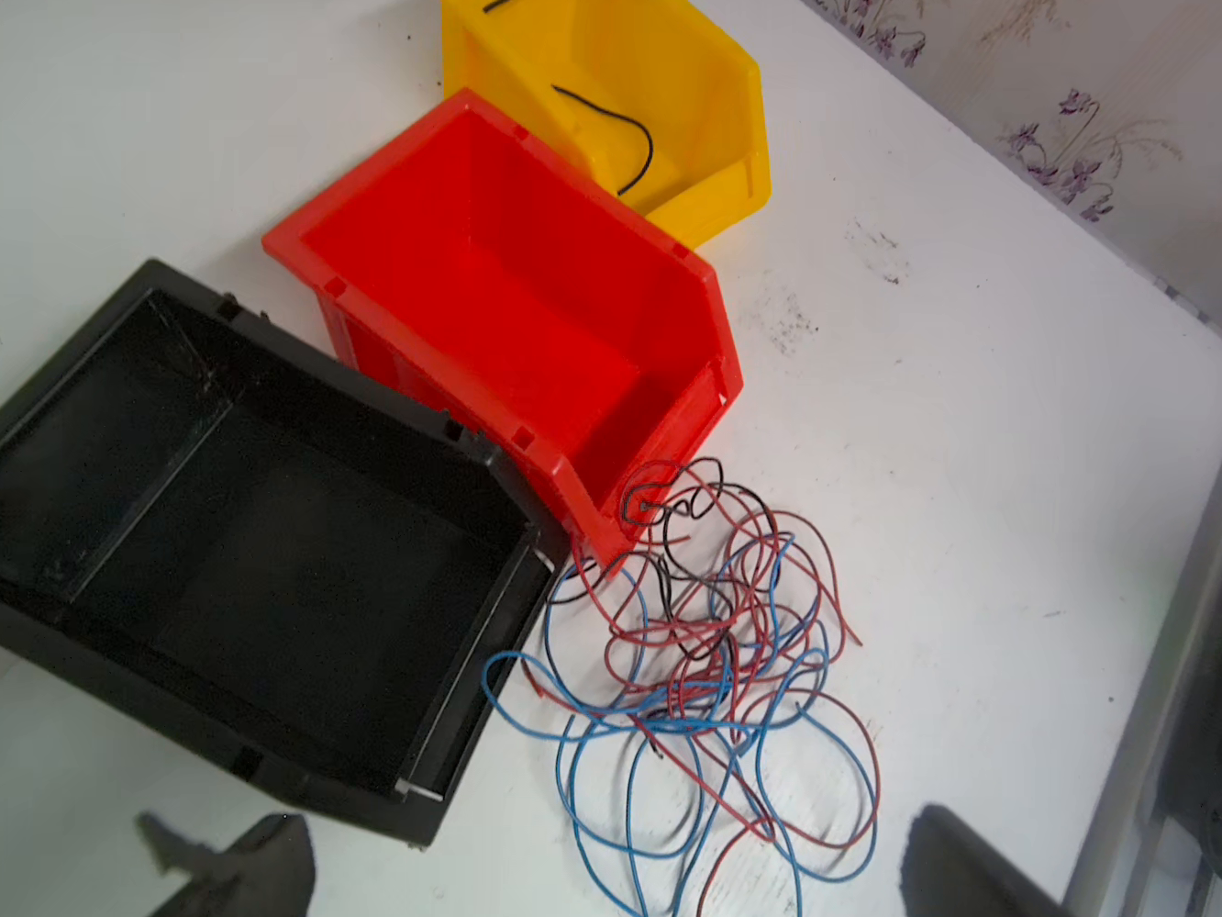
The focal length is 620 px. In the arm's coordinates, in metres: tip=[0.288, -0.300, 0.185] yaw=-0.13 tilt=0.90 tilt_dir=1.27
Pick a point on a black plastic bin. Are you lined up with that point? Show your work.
Black plastic bin: pixel (231, 535)
Where the gripper would land if lowered vertically: (523, 799)
Error right in the picture ≈ -0.128 m
Error up in the picture ≈ 0.097 m
Picture right, in the arm's axes = (cos(yaw), sin(yaw)) = (cos(-0.13), sin(-0.13)) = (0.992, -0.130)
Picture up, in the arm's axes = (-sin(yaw), cos(yaw)) = (0.130, 0.992)
Move = error right × picture right + error up × picture up = -0.128 × (0.992, -0.130) + 0.097 × (0.130, 0.992) = (-0.114, 0.113) m
New position = tip + move = (0.288, -0.300) + (-0.114, 0.113) = (0.174, -0.187) m
Distance to move = √((-0.114)² + 0.113²) = 0.161 m
Lined up (within 0.02 m)? 0.161 ≥ 0.02, so no
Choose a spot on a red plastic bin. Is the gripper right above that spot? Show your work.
Red plastic bin: pixel (506, 295)
Where the gripper would land if lowered vertically: (523, 799)
Error right in the picture ≈ -0.020 m
Error up in the picture ≈ 0.233 m
Picture right, in the arm's axes = (cos(yaw), sin(yaw)) = (cos(-0.13), sin(-0.13)) = (0.992, -0.130)
Picture up, in the arm's axes = (-sin(yaw), cos(yaw)) = (0.130, 0.992)
Move = error right × picture right + error up × picture up = -0.020 × (0.992, -0.130) + 0.233 × (0.130, 0.992) = (0.010, 0.234) m
New position = tip + move = (0.288, -0.300) + (0.010, 0.234) = (0.298, -0.066) m
Distance to move = √(0.010² + 0.234²) = 0.234 m
Lined up (within 0.02 m)? 0.234 ≥ 0.02, so no
